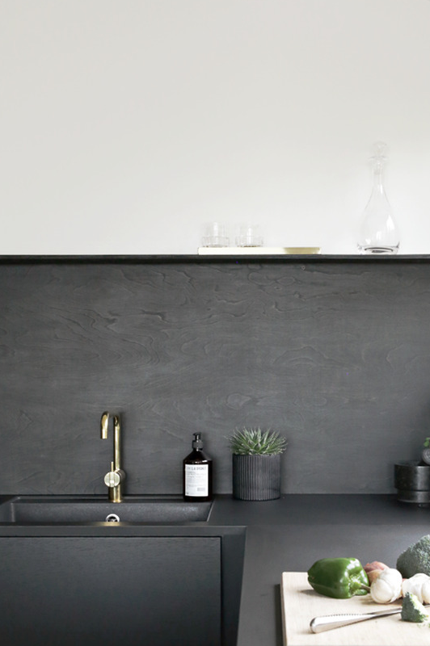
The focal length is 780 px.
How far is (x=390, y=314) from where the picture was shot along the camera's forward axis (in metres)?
2.53

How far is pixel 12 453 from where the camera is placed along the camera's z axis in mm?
2555

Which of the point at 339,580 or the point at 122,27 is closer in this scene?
the point at 339,580

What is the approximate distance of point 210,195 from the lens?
2.58 m

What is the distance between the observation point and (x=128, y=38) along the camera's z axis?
2638mm

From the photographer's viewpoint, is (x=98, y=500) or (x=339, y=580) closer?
(x=339, y=580)

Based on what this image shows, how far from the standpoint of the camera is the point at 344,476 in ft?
8.18

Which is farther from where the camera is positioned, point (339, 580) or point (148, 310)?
point (148, 310)

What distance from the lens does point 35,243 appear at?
8.52 ft

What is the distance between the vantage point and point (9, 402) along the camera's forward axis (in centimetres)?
258

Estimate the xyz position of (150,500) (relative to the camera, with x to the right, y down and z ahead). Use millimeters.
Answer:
(-200, 554, 2426)

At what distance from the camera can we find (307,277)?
2.55 m

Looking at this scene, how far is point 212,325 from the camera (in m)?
2.56

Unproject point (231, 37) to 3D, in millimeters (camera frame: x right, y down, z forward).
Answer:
(56, -938, 2619)

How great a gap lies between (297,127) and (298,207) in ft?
0.86

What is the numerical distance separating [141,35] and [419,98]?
0.93 m

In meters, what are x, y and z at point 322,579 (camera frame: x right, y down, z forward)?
(0.18, 0.44, 1.31)

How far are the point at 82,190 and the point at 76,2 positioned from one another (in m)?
0.63

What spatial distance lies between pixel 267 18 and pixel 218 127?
39 centimetres

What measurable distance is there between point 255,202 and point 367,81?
21.4 inches

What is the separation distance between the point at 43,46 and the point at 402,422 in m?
1.71
